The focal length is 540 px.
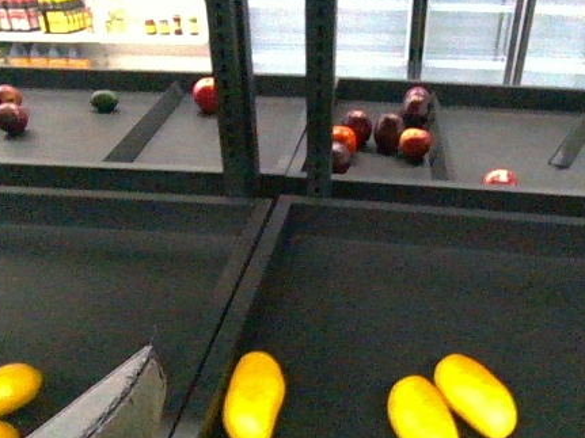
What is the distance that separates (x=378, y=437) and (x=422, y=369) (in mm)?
122

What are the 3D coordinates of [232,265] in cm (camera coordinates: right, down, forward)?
(-8.9, 7.0, 82.0)

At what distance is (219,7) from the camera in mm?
804

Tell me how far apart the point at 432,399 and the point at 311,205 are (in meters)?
0.444

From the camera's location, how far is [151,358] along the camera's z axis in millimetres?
104

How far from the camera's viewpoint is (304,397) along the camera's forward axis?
25.51 inches

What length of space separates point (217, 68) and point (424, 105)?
0.684 meters

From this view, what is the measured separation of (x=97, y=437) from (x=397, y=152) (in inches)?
48.37

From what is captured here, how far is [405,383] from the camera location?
62.2 centimetres

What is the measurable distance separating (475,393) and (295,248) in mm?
439

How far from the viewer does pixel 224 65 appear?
2.790 feet

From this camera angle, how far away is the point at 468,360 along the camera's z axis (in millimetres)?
649

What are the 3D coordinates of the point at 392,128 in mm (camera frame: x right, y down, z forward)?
(234, -210, 1250)

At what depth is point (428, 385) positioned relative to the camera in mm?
624

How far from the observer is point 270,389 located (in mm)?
612

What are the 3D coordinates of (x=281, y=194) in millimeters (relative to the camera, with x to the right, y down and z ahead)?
(-18, -44, 990)

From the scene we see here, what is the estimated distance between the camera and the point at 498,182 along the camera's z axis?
103.0 cm

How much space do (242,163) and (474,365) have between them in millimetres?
498
